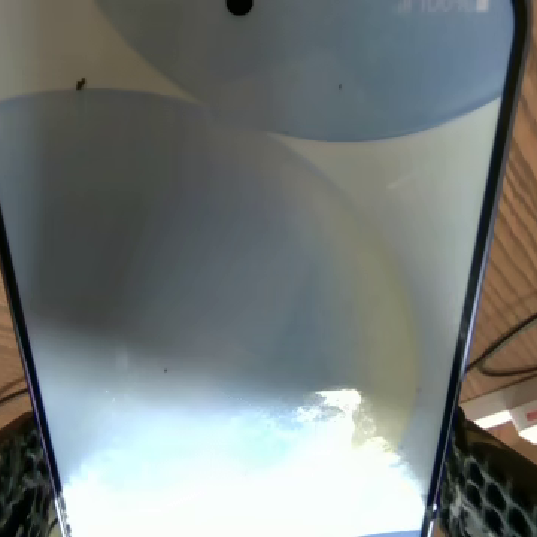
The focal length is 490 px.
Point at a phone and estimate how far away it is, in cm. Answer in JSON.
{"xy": [243, 148], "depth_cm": 6.5}
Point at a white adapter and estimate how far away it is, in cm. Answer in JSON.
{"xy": [525, 403], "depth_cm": 51.7}
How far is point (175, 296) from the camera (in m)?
0.074
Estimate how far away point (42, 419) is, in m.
0.082
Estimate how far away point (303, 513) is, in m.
0.091
